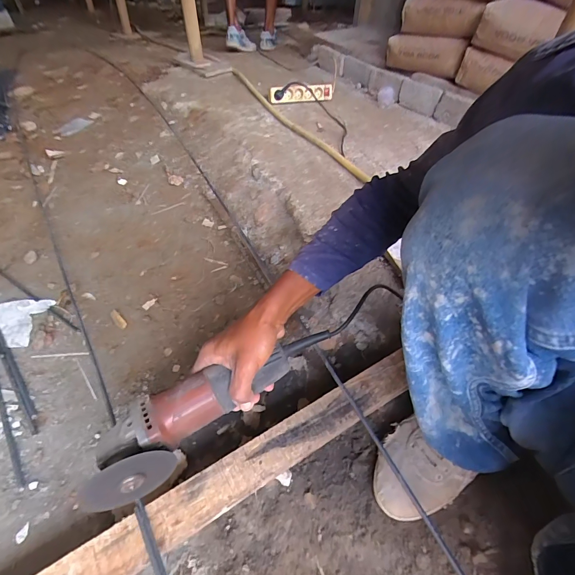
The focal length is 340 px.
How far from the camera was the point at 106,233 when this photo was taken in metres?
0.910

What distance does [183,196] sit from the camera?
1023 mm

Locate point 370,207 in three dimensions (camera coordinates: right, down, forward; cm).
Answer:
(10.5, -10.2, 43.2)

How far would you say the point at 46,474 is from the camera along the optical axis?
0.514 meters

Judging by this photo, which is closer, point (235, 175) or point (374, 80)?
point (235, 175)

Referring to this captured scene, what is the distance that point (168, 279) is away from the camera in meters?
0.798

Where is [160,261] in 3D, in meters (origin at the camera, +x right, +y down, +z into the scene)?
(-0.315, -0.065, 0.841)

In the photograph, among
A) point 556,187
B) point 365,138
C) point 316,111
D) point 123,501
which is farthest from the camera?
point 316,111

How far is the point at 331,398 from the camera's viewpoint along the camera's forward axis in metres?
0.515

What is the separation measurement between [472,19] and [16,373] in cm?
158.6

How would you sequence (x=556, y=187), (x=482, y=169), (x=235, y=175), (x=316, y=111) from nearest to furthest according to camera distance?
1. (x=556, y=187)
2. (x=482, y=169)
3. (x=235, y=175)
4. (x=316, y=111)

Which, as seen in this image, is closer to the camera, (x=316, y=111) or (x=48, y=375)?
(x=48, y=375)

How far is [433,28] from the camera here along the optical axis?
119.6 centimetres

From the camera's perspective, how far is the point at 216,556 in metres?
0.442

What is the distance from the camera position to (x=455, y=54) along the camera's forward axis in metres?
1.185

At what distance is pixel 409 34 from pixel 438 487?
1.484 m

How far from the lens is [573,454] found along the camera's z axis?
1.147ft

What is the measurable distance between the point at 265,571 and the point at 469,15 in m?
1.546

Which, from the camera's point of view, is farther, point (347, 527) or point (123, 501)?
point (347, 527)

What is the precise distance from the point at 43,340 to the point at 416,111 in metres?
1.421

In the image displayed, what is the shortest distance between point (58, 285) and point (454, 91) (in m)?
1.404

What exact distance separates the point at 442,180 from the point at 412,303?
0.296 ft

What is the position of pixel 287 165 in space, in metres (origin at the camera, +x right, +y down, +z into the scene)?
(0.001, -0.360, 1.002)
